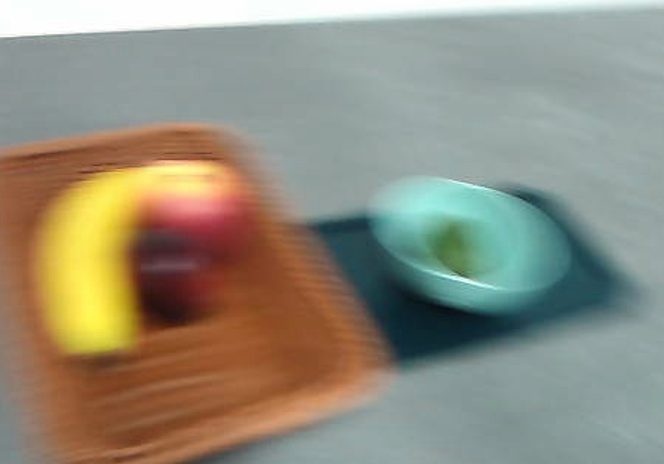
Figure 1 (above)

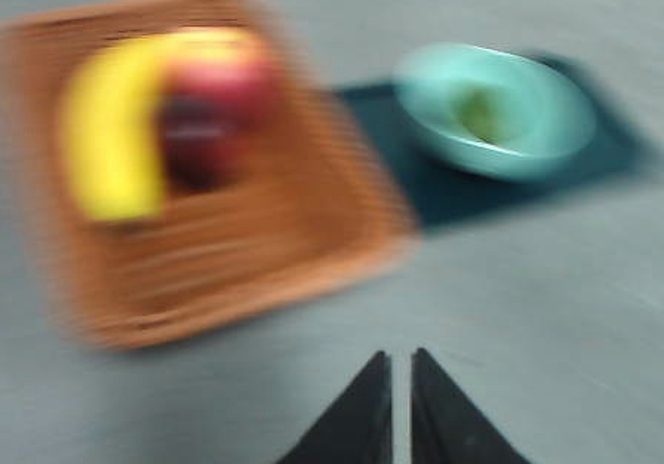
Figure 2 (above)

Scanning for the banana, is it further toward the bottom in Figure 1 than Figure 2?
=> Yes.
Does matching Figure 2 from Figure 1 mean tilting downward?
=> Yes.
